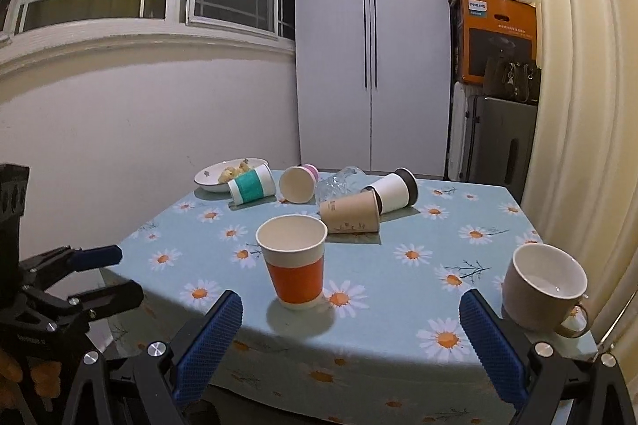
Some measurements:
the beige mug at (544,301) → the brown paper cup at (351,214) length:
28.8 centimeters
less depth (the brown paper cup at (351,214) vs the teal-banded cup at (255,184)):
the brown paper cup
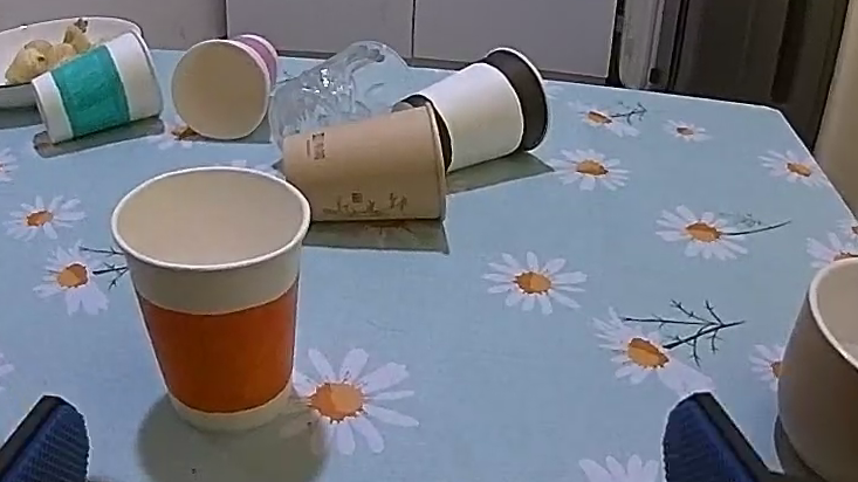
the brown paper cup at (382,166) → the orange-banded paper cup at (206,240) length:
13.5 centimeters
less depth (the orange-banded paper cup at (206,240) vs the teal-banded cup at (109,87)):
the orange-banded paper cup
